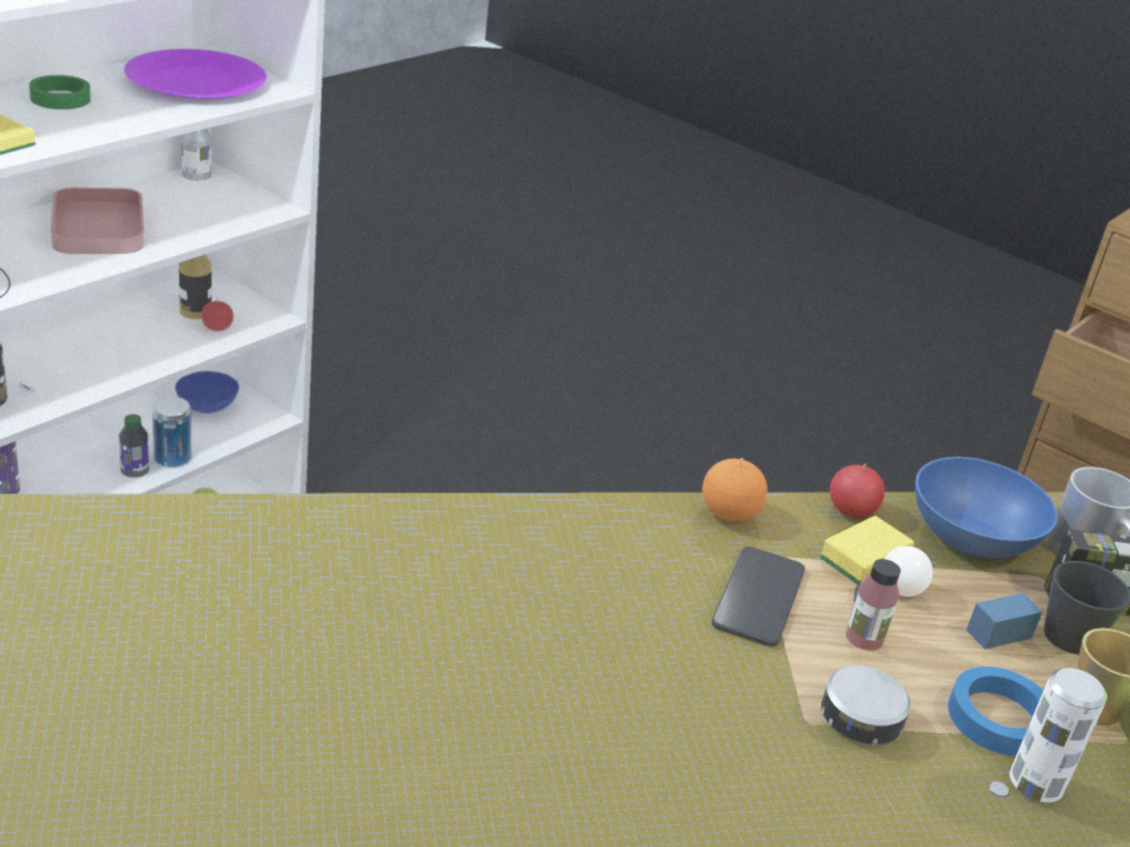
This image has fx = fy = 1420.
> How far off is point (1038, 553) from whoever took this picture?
~1.73 meters.
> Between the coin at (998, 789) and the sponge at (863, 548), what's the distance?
~0.35 meters.
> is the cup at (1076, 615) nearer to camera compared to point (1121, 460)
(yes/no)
Yes.
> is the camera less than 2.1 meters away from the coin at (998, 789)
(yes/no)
Yes.
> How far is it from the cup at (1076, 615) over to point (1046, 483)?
~1.57 meters.
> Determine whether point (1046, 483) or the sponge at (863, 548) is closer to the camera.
The sponge at (863, 548).
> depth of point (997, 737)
~1.42 meters.
